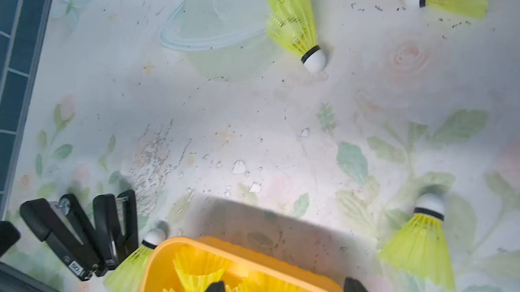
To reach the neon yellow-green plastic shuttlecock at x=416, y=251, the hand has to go right.
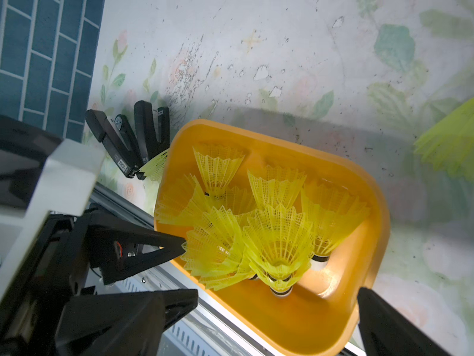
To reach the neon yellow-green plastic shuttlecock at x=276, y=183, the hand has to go right.
